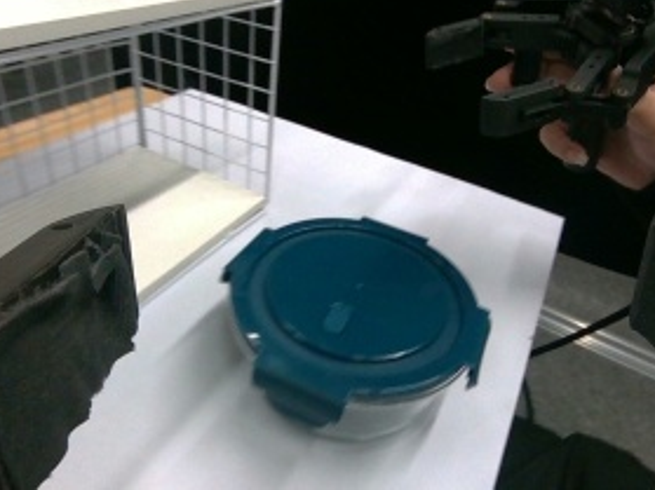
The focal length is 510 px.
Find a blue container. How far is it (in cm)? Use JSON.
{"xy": [355, 303], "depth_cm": 28.8}
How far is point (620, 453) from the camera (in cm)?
35.7
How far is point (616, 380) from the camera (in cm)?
113.1
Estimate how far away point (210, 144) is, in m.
0.564
